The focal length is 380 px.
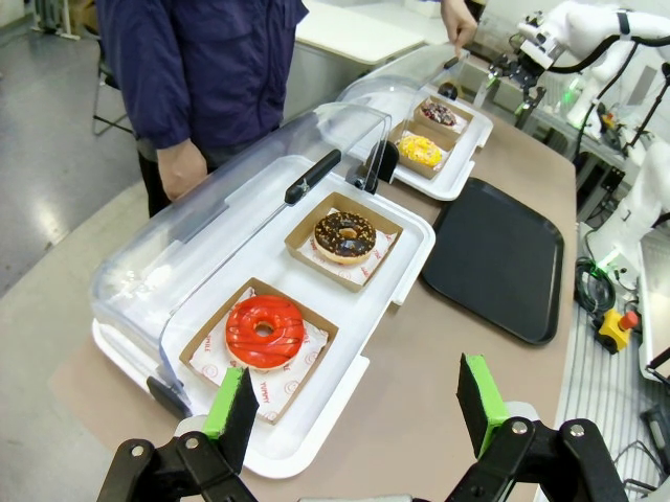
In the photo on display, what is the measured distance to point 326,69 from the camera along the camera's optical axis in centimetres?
114.3

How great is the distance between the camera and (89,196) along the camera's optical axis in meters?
1.606

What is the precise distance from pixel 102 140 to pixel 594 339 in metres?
2.515

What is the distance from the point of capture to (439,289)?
1.846 feet

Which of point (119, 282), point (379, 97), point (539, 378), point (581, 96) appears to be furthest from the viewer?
point (581, 96)

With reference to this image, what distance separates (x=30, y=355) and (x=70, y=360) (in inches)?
44.87

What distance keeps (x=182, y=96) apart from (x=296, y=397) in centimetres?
45.7

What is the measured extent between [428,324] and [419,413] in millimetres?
134

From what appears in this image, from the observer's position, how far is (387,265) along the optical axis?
0.565m

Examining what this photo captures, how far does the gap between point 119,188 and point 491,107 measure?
2.821m

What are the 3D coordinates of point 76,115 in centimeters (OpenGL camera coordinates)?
(-181.9, 106.4, -198.5)

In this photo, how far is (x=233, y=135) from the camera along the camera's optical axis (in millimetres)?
627

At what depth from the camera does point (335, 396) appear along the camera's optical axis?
40.8 cm

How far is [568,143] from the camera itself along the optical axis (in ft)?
6.875

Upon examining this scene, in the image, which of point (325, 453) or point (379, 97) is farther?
point (379, 97)

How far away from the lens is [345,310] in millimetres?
503

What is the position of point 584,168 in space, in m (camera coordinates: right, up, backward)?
(1.687, 0.710, -2.199)

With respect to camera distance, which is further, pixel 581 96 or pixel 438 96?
pixel 581 96

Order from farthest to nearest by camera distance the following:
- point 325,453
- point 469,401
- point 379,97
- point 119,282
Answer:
point 379,97, point 325,453, point 119,282, point 469,401

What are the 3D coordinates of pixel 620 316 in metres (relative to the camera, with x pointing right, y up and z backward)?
(0.669, -0.110, -0.737)

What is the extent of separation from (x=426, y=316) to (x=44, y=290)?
61.80 inches

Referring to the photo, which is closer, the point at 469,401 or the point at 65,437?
the point at 469,401

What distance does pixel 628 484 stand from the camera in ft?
1.723
